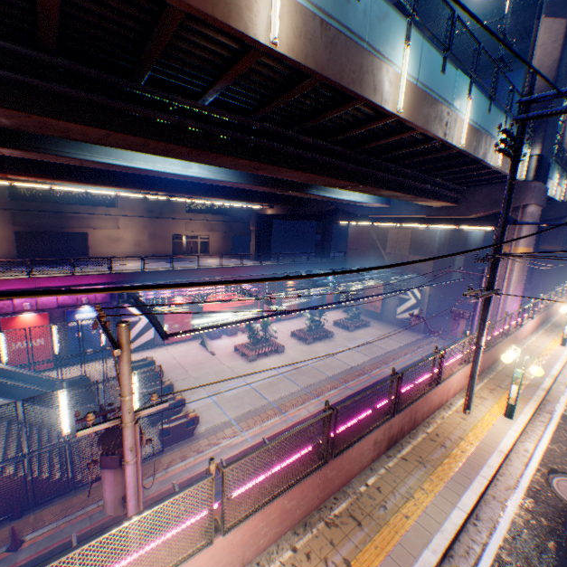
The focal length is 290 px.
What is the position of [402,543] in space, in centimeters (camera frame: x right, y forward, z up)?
(224, 548, -488)

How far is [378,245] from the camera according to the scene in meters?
38.0

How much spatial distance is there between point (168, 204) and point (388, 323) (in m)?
36.5

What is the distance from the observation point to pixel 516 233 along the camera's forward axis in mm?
19245

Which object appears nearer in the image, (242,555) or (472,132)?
(242,555)

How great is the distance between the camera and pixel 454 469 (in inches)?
286

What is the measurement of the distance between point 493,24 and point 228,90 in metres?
34.6

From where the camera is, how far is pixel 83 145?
11.2 metres

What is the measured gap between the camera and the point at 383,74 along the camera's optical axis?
8.37 m

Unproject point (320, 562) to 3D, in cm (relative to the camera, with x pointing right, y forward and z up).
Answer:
(65, 510, -487)

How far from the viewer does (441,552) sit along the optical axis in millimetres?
5386

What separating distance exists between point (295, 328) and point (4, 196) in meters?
36.8

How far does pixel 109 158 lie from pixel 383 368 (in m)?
24.4

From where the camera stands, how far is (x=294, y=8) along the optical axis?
615 cm

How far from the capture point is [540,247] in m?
28.9

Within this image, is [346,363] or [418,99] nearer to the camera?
[418,99]

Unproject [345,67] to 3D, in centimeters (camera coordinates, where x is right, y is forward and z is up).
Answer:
(160, 739, 554)

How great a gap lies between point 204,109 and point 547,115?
923 cm

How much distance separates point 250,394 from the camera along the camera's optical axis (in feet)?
66.5

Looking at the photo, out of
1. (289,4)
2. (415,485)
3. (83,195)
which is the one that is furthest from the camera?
(83,195)

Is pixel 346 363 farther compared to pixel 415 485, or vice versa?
pixel 346 363

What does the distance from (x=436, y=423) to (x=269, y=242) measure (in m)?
37.6

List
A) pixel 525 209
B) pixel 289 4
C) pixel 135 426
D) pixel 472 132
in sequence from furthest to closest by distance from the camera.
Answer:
pixel 525 209
pixel 472 132
pixel 289 4
pixel 135 426
